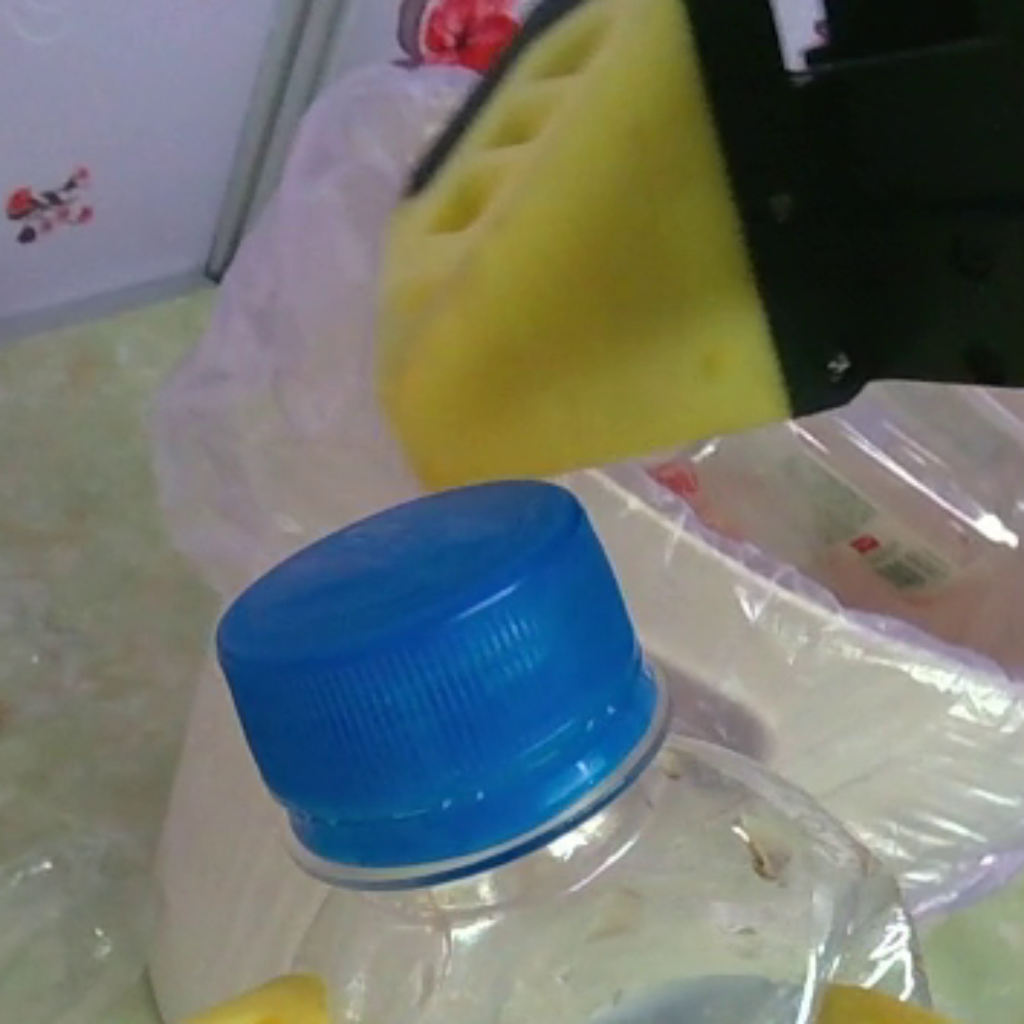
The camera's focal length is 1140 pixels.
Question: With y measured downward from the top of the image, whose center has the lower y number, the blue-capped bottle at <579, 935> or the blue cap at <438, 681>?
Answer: the blue cap

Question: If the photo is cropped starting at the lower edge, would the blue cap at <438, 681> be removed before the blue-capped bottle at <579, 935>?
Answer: no

